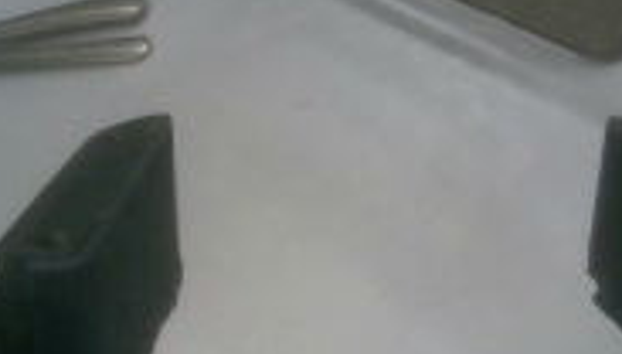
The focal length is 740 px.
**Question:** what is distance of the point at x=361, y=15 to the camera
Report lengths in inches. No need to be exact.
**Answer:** 12 in

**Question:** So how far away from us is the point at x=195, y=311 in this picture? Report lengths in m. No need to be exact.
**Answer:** 0.25 m

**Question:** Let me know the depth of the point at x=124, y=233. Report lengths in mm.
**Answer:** 77 mm

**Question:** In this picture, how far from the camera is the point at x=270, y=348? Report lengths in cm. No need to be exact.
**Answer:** 23 cm

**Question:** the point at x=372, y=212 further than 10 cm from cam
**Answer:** Yes

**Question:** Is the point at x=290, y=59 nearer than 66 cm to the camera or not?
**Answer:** Yes

